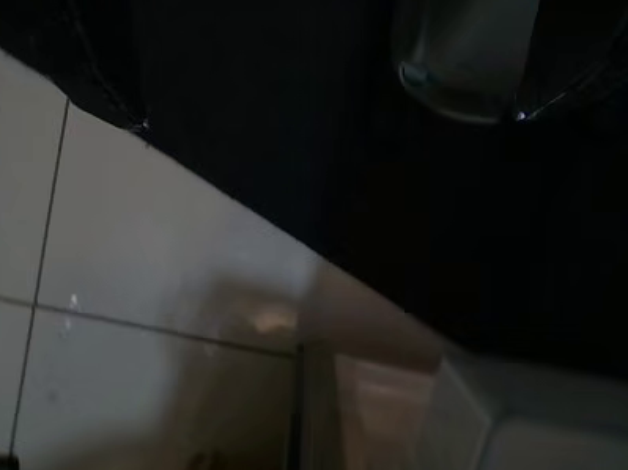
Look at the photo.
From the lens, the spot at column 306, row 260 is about 653 millimetres away.
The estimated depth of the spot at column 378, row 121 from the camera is 636 millimetres.
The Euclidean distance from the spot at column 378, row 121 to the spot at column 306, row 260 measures 162 millimetres.
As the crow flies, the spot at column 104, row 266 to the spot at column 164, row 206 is 91 millimetres.
